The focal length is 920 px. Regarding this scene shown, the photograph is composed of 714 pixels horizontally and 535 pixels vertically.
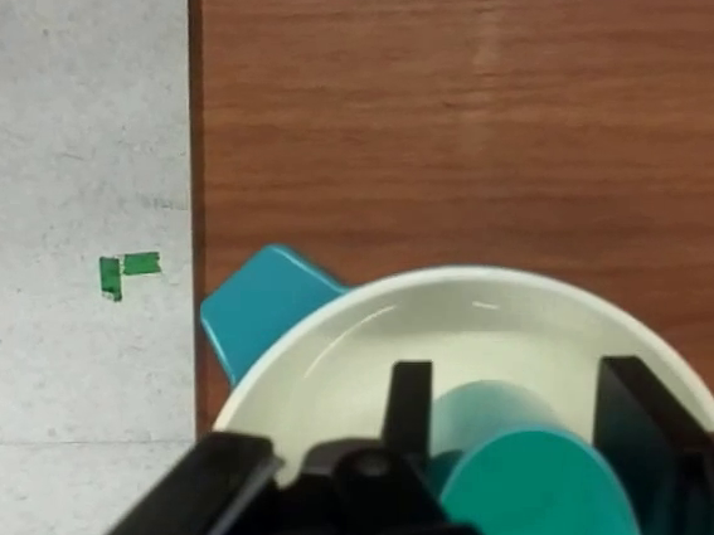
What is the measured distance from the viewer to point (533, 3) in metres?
0.257

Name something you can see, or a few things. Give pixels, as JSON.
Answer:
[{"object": "cup", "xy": [549, 523]}]

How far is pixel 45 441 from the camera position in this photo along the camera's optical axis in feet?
3.558

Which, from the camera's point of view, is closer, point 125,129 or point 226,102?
point 226,102

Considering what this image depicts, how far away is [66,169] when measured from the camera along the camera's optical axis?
42.12 inches

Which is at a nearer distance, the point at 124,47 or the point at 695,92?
the point at 695,92

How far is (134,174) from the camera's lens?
41.72 inches

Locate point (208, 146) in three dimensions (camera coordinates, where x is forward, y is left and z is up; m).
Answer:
(0.271, 0.043, 0.035)

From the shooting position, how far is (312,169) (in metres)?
0.267

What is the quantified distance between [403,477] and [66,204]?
3.333 ft

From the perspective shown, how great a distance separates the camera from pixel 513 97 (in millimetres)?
258

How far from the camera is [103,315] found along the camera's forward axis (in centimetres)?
107.2

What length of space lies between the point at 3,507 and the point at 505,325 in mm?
1012

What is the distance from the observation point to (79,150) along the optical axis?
1066mm

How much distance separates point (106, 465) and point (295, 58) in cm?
90.5

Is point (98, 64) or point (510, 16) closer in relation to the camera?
point (510, 16)

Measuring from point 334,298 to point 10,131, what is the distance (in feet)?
3.177

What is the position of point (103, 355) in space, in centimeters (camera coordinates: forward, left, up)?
(107.3, 29.5, -10.3)
